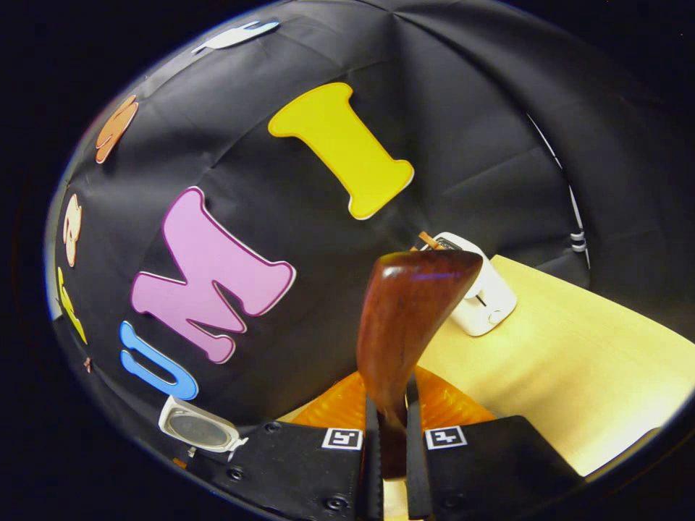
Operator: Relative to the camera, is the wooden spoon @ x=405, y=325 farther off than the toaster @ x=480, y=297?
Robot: no
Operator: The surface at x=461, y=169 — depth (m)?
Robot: It's roughly 0.420m from the lens.
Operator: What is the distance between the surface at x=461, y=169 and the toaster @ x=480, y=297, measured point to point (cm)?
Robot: It's about 30.8cm.
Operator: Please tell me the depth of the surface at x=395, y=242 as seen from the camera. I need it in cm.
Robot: I'd estimate 49.7cm.
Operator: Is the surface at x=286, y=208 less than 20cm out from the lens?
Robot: no
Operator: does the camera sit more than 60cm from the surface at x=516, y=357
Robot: no
